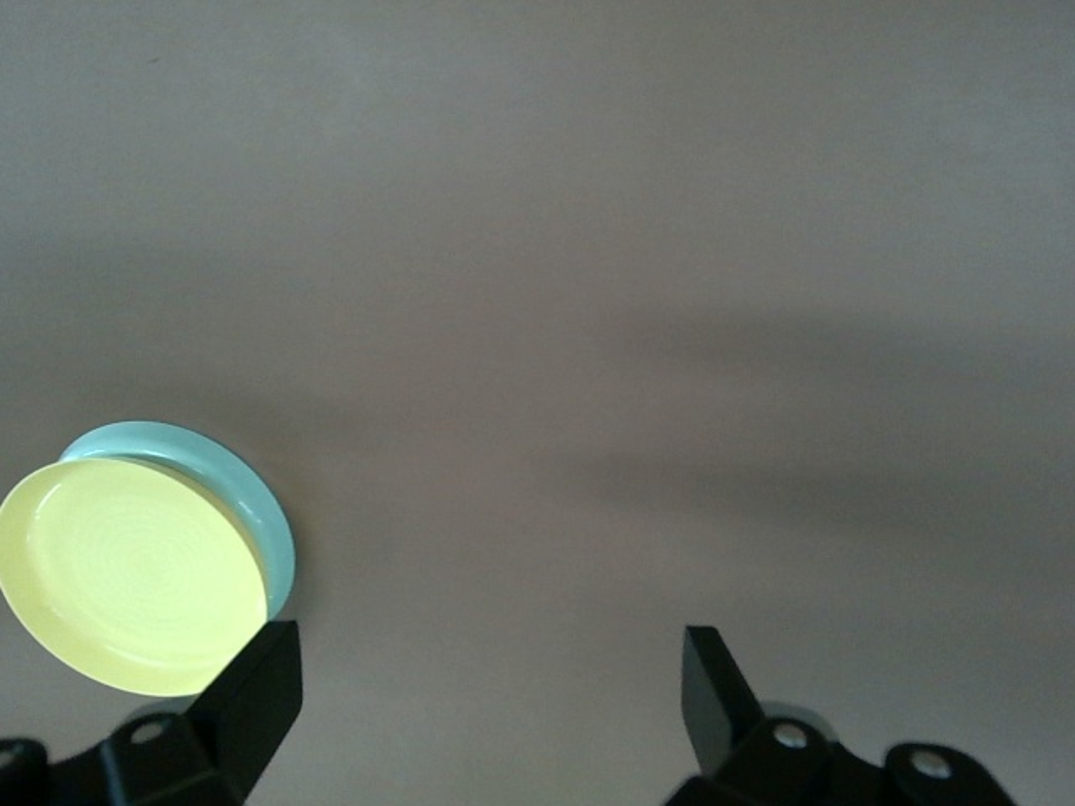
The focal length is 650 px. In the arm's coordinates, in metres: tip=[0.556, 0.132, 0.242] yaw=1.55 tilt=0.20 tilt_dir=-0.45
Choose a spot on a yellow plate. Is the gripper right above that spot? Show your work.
Yellow plate: pixel (131, 575)
Spot straight below the gripper: (553, 384)
Error right in the image: about -0.289 m
Error up in the image: about -0.132 m
Image right, in the arm's axes = (cos(yaw), sin(yaw)) = (cos(1.55), sin(1.55)) = (0.021, 1.000)
Image up, in the arm's axes = (-sin(yaw), cos(yaw)) = (-1.000, 0.021)
Move = error right * image right + error up * image up = -0.289 * (0.021, 1.000) + (-0.132) * (-1.000, 0.021) = (0.126, -0.292) m
Target = tip + move = (0.556, 0.132) + (0.126, -0.292) = (0.682, -0.160) m
Length of the move = sqrt(0.126^2 + (-0.292)^2) = 0.318 m
Lined up (within 0.02 m)? 0.318 >= 0.02, so no
